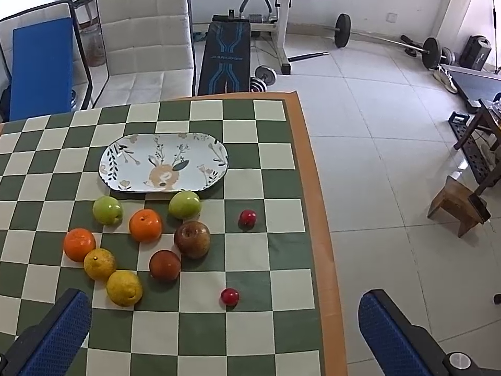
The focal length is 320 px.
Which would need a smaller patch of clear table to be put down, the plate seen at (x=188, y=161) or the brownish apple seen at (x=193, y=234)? the brownish apple
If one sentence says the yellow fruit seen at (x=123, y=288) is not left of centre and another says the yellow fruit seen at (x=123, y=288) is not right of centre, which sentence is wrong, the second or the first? the first
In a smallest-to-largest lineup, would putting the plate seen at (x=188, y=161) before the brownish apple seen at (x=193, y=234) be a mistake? yes
